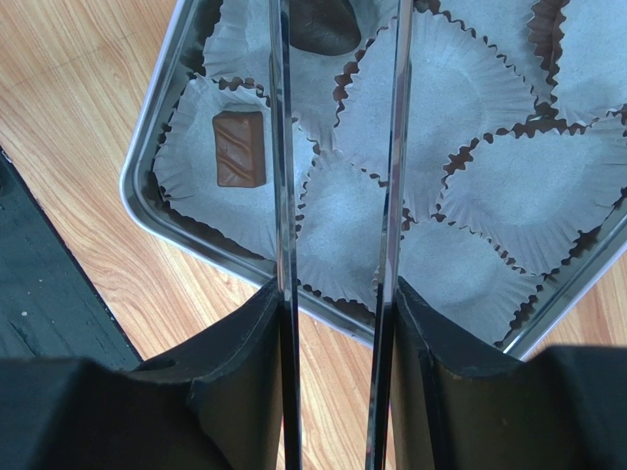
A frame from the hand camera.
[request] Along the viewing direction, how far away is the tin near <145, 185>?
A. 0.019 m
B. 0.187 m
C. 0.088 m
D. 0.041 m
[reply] B.
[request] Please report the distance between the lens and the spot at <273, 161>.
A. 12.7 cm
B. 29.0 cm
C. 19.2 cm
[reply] C.
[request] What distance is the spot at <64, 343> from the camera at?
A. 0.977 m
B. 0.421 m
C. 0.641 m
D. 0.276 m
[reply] D.
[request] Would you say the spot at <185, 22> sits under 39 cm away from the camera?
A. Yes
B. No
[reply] A.
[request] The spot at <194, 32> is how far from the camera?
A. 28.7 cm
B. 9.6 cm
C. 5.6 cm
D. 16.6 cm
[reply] D.
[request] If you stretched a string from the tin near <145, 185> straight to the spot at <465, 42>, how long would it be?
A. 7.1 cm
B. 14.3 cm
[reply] B.
